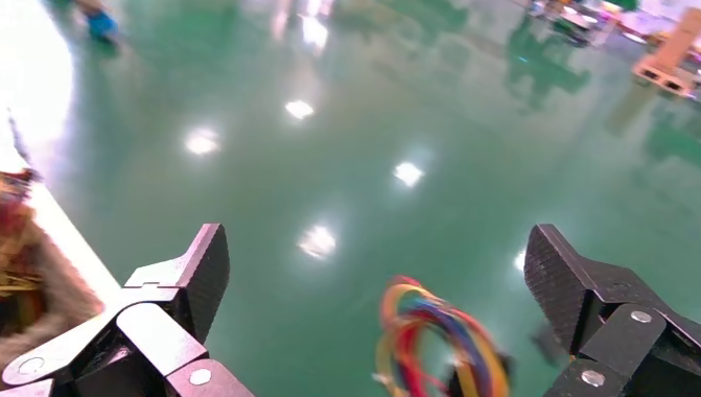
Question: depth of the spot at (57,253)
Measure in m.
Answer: It's about 0.361 m away.

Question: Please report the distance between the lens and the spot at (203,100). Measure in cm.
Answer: 230.0 cm.

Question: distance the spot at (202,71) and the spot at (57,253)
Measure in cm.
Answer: Looks like 235.1 cm.

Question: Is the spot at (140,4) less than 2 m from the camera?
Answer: nope

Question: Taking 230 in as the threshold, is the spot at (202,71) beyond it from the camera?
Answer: nope

